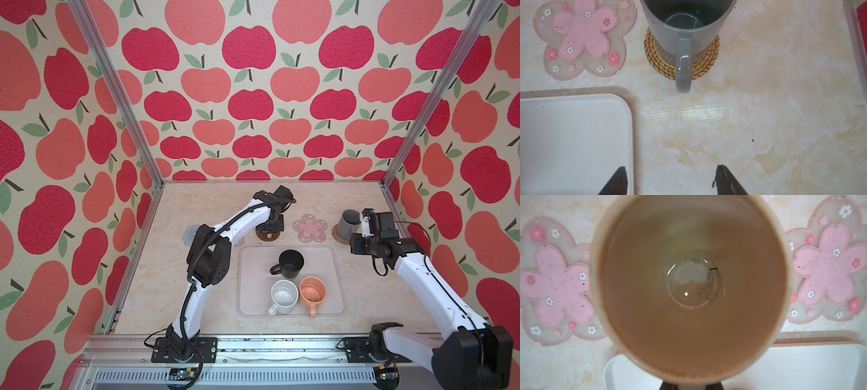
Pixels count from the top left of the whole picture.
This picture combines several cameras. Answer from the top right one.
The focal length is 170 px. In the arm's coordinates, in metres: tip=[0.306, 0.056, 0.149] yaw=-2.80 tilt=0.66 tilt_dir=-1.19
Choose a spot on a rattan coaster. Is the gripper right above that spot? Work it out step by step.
Rattan coaster: pixel (705, 65)
Going straight down, the gripper lands at: (672, 139)
Gap right in the image ≈ 0.046 m
Gap up in the image ≈ 0.093 m
Image right, in the arm's axes = (cos(yaw), sin(yaw)) = (cos(-2.80), sin(-2.80)) = (-0.942, -0.335)
Image up, in the arm's axes = (-sin(yaw), cos(yaw)) = (0.335, -0.942)
Move = gap right × image right + gap up × image up = 0.046 × (-0.942, -0.335) + 0.093 × (0.335, -0.942) = (-0.012, -0.103) m
New position = tip + move = (0.306, 0.056) + (-0.012, -0.103) = (0.294, -0.047) m
Length of the move = √((-0.012)² + (-0.103)²) = 0.104 m
Lined up (within 0.02 m)? 0.104 ≥ 0.02, so no
